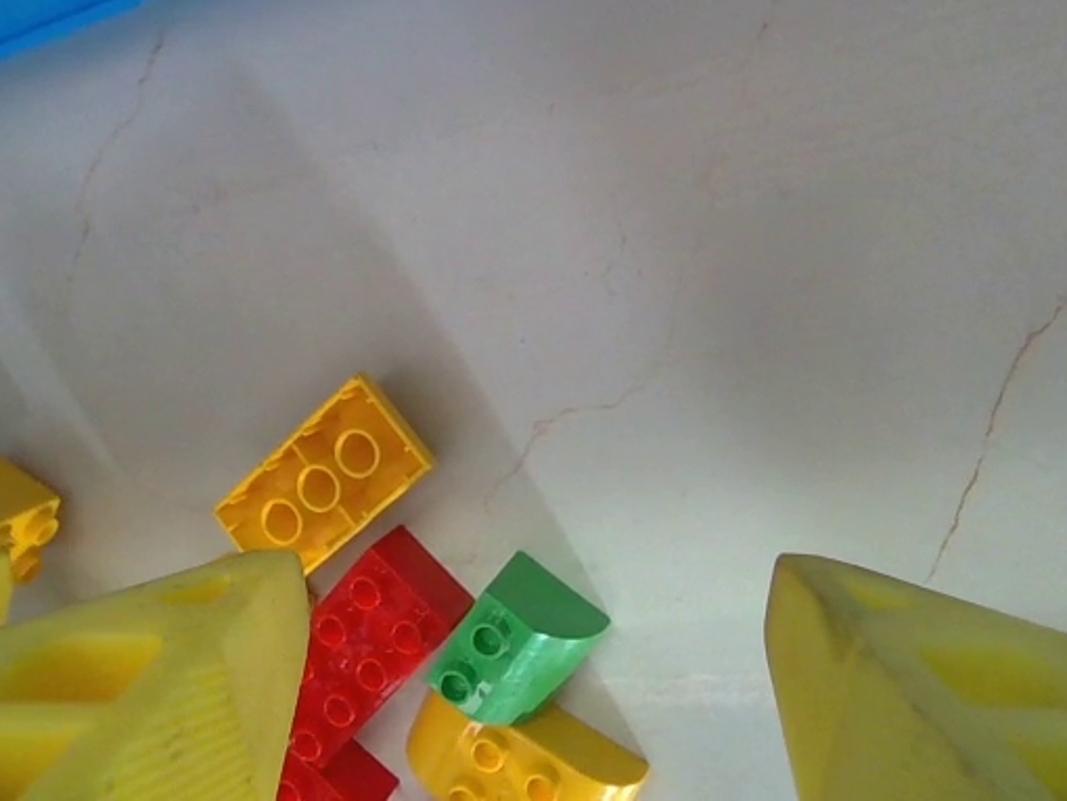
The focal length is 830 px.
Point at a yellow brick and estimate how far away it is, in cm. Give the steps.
Pixel: (323, 473)
Edge pixels: (285, 444), (363, 528)
Apparent size = √((363 − 285)² + (528 − 444)²) = 115 px
Real size ≈ 3.2 cm
Distance = focal length × real size / apparent size = 830 × 3.2 / 115 = 23.1 cm
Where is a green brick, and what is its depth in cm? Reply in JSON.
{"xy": [519, 636], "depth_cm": 19.9}
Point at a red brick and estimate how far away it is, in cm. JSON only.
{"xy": [367, 624], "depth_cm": 22.1}
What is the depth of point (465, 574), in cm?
23.3
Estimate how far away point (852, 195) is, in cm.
19.5
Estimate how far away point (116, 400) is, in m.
0.267
